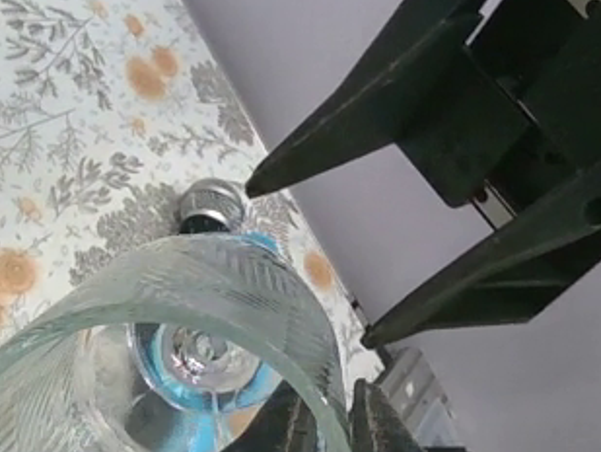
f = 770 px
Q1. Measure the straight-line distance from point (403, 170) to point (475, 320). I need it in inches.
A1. 20.7 in.

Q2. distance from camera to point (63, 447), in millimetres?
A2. 161 mm.

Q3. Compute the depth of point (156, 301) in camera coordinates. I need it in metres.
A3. 0.128 m.

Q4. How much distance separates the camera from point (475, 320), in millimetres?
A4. 252 mm.

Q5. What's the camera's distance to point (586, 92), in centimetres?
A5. 24.5 cm.

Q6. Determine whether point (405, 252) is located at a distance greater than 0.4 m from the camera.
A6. Yes.

